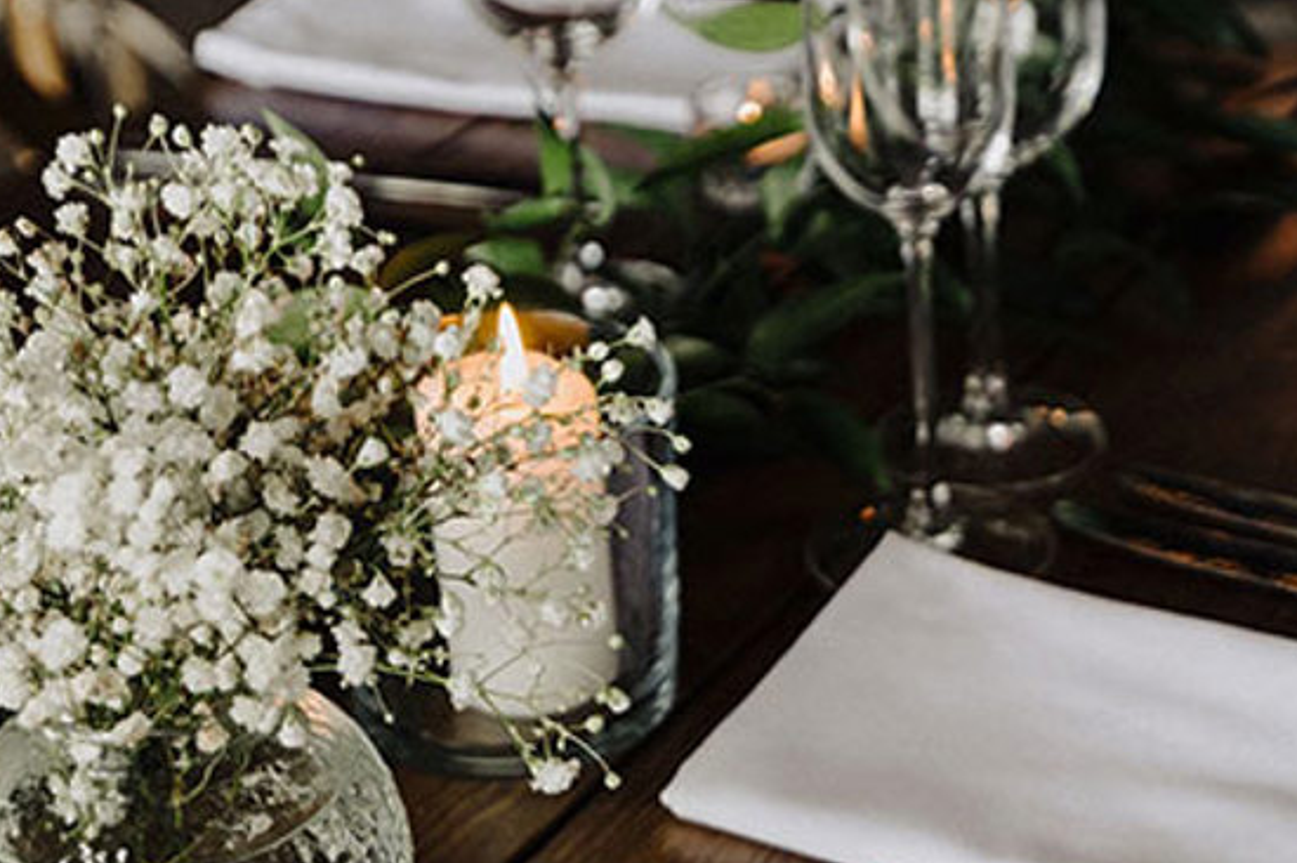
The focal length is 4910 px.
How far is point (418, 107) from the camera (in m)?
1.610
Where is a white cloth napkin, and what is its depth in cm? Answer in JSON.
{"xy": [1227, 795], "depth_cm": 115.8}
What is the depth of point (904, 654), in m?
1.218
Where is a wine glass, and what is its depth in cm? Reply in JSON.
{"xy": [906, 60], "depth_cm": 125.2}
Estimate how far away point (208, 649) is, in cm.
102.3
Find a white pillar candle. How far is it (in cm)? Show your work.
Pixel: (529, 538)
Endpoints: (505, 305), (534, 717)
Span in pixels = √((534 − 505)² + (717 − 305)²) = 413 px
Physical span ≈ 9.8 cm
Depth = focal length × physical span / span in pixels = 4910 × 9.8 / 413 = 116.5 cm
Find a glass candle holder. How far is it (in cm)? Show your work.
Pixel: (552, 574)
Endpoints: (505, 769), (637, 326)
Span in pixels = √((637 − 505)² + (769 − 326)²) = 462 px
Physical span ≈ 11.2 cm
Depth = focal length × physical span / span in pixels = 4910 × 11.2 / 462 = 119.0 cm
